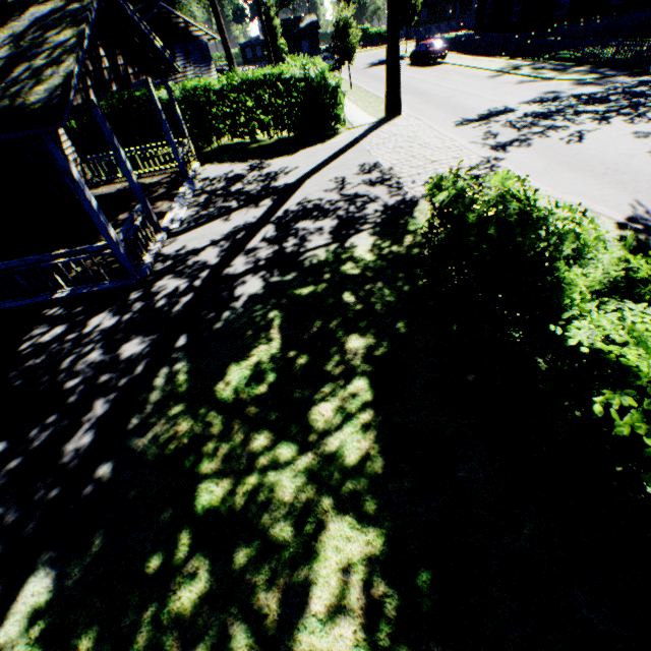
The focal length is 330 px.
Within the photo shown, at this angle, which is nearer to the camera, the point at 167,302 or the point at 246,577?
the point at 246,577

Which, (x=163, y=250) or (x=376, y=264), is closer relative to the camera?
(x=376, y=264)

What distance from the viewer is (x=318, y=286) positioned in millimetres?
7137

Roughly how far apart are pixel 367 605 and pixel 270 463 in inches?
73.7

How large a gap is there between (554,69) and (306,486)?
1124 inches

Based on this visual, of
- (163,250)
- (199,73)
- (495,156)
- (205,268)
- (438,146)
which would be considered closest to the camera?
(205,268)

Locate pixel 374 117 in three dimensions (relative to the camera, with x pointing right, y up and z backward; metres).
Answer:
(2.67, 11.26, -17.62)

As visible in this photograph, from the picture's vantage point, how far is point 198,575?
3535mm

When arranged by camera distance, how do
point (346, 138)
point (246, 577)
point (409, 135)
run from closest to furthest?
point (246, 577) < point (409, 135) < point (346, 138)

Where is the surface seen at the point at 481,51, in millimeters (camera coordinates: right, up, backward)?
(14233, 24989, -29672)

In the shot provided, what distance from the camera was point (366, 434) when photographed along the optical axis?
446 cm

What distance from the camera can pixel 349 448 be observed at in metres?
4.35

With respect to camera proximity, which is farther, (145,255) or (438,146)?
(438,146)

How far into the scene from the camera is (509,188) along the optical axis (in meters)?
4.61

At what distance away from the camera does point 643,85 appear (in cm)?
1519

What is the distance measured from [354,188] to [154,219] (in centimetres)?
635

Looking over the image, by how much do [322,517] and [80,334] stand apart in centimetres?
651

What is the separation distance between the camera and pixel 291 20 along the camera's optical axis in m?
63.1

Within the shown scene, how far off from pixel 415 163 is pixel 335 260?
662 centimetres

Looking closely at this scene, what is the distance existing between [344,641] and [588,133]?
1606cm

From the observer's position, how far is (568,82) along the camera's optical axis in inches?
700

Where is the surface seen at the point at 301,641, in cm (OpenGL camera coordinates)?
(-22, -295, -304)

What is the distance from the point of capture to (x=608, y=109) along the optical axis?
13.5 meters
